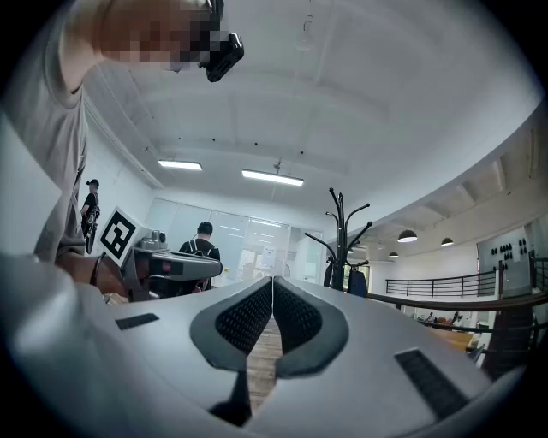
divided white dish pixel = No divided white dish in view
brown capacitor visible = No
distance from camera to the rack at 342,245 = 1.9 feet
